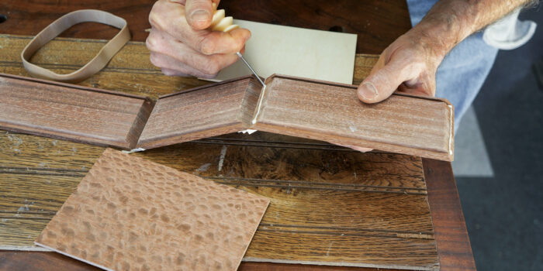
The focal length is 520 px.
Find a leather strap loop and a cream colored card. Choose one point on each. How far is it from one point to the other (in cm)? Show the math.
Leather strap loop: pixel (64, 26), depth ≈ 55.4 cm
Cream colored card: pixel (295, 53), depth ≈ 52.3 cm
Offset across the image ≈ 24.6 cm
Depth offset = 55.4 − 52.3 = 3.1 cm
Distance = √(offset across the image² + depth offset²) = √(24.6² + 3.1²) = 24.8 cm
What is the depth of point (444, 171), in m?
0.454
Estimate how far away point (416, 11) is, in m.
0.633
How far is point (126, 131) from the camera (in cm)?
44.6
